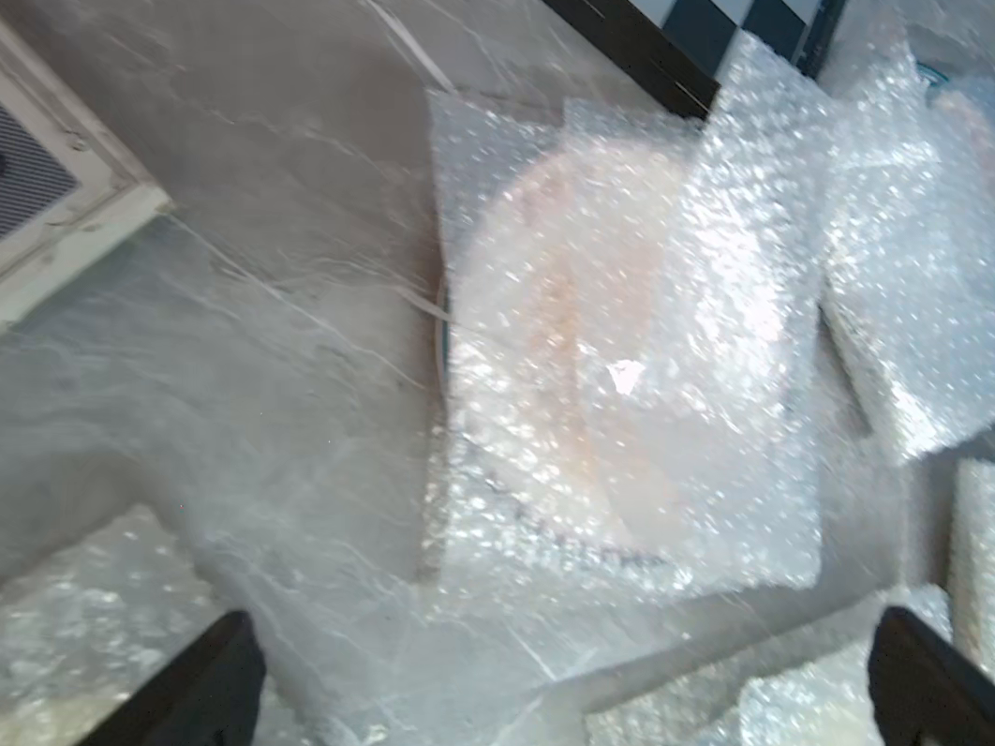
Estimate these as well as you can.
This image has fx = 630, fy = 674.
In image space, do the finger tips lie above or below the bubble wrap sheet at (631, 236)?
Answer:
Below
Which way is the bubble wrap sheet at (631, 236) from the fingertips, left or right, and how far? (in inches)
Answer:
Right: 1.0 inches
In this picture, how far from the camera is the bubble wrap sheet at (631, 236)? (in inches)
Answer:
10.4 inches
